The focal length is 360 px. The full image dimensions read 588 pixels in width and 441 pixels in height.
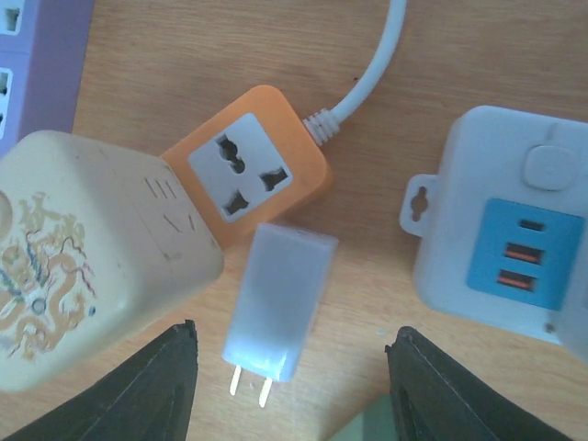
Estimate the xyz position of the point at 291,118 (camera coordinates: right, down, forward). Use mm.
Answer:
(0, -39, 141)

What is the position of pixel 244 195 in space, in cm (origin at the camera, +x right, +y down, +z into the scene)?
(-1.9, -0.9, 14.5)

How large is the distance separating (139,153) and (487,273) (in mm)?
131

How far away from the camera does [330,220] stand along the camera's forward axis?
6.65 inches

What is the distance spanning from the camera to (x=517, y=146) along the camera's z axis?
0.414 feet

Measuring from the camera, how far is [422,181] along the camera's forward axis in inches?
6.15

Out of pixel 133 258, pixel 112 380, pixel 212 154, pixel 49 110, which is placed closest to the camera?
pixel 112 380

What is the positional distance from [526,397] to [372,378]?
0.07 m

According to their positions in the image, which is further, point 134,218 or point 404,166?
point 404,166

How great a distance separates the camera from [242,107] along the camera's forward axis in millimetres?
145

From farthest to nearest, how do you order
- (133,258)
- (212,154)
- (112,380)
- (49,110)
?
(49,110) > (212,154) > (133,258) > (112,380)

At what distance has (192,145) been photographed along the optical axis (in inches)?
5.86

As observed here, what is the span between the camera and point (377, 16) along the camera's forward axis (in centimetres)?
16.5

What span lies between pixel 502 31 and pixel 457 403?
0.16 meters

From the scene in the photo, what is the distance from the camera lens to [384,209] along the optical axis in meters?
0.16

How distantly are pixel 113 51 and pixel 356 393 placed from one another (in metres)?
0.21

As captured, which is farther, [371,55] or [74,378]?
[74,378]

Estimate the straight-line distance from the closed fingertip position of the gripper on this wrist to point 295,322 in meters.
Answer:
0.03

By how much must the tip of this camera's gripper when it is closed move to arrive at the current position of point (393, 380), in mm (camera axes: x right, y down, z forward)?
(27, 9, 0)

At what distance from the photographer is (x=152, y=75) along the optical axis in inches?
7.33

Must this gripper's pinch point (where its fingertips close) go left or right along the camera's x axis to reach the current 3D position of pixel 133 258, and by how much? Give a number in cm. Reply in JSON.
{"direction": "left", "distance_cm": 4.0}

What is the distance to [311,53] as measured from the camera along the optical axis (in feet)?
0.56

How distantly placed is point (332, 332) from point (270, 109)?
10.3cm

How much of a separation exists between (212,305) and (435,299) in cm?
10.4

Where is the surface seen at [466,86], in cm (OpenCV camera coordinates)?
(7.7, -5.8, 15.8)

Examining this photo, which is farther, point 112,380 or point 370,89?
point 370,89

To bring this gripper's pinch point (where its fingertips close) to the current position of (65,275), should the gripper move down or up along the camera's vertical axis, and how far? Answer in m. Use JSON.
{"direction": "up", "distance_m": 0.019}
